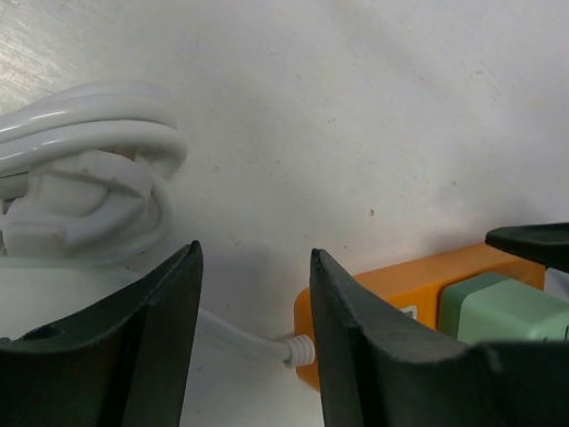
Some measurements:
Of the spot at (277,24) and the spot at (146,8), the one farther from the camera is the spot at (277,24).
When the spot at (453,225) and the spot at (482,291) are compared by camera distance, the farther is the spot at (453,225).
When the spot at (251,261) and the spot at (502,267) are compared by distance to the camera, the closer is the spot at (251,261).
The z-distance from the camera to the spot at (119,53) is 149 mm.
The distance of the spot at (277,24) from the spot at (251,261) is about 102 mm.
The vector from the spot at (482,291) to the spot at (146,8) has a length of 190 mm.
